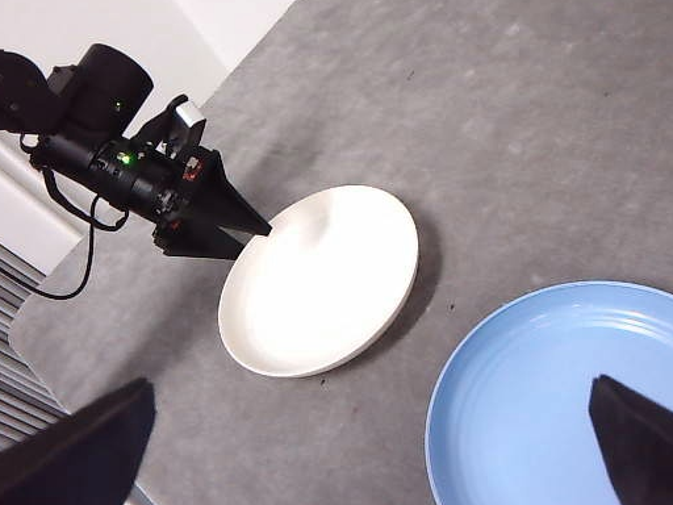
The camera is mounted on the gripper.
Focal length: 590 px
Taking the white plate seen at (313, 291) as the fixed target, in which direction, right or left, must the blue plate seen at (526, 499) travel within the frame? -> left
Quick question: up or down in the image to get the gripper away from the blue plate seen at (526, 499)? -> up
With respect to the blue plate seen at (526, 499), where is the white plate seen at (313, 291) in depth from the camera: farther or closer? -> farther
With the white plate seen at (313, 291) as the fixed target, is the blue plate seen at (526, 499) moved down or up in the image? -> up
